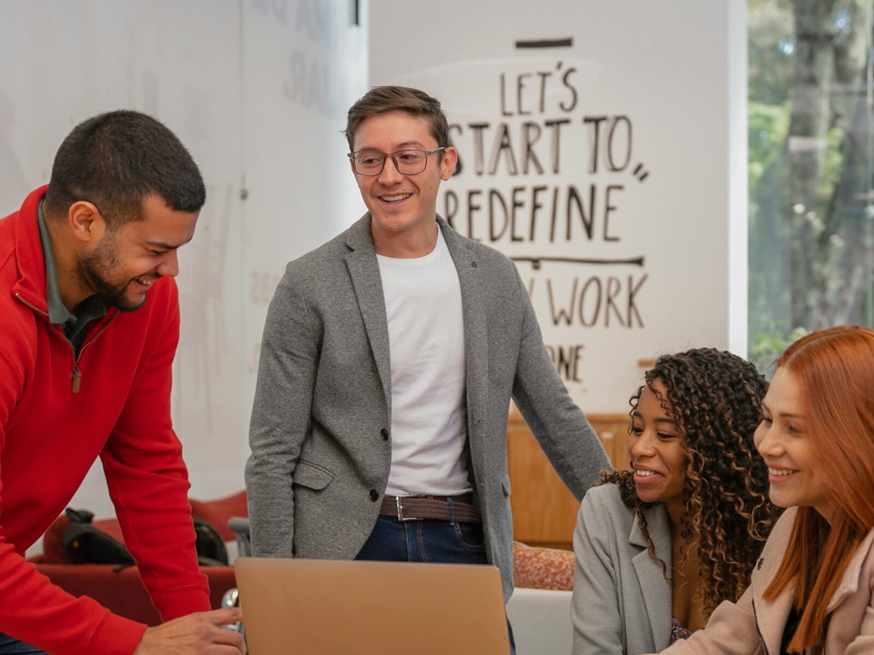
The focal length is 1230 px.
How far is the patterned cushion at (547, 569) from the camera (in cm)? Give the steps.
Opposite edges: (513, 566), (574, 566)
True span ≈ 15.5 cm
Span in the image = 574 − 513 = 61 px
Distance = focal length × true span / span in the image = 1230 × 15.5 / 61 = 312.5 cm
